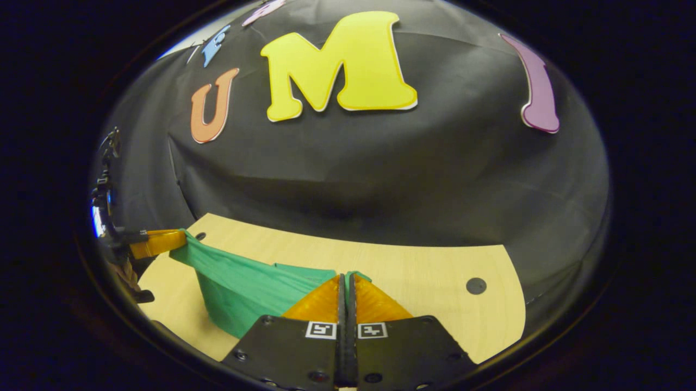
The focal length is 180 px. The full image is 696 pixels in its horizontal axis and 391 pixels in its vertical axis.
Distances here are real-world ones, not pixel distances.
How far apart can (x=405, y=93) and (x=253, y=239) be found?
575mm

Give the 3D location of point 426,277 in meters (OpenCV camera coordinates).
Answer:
(0.171, 0.193, 0.321)

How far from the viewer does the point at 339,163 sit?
0.366 meters

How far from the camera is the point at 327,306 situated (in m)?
0.088

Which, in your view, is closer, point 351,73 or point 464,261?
point 351,73

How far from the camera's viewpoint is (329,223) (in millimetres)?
485

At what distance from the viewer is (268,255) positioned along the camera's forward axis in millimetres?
408

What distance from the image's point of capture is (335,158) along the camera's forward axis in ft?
1.188

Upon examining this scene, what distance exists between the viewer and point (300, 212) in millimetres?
493

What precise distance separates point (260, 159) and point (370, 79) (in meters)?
0.358

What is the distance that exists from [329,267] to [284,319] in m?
0.330

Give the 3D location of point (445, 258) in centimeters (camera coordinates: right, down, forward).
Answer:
(23.7, 16.4, 35.9)

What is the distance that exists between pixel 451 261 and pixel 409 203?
201mm

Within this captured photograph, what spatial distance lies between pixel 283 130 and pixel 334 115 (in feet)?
0.440

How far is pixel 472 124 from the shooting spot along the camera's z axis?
226 millimetres

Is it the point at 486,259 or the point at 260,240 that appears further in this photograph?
the point at 260,240

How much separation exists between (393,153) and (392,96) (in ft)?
0.412

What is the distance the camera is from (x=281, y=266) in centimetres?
36.7

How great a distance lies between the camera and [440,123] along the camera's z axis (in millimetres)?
250

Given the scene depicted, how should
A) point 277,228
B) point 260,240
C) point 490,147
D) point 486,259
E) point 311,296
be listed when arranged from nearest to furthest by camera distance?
point 311,296 < point 490,147 < point 486,259 < point 260,240 < point 277,228

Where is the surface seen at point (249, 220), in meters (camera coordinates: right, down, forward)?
(-0.403, 0.091, 0.614)

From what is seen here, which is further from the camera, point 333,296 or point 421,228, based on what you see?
point 421,228

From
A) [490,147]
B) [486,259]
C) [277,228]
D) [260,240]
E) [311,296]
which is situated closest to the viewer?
[311,296]
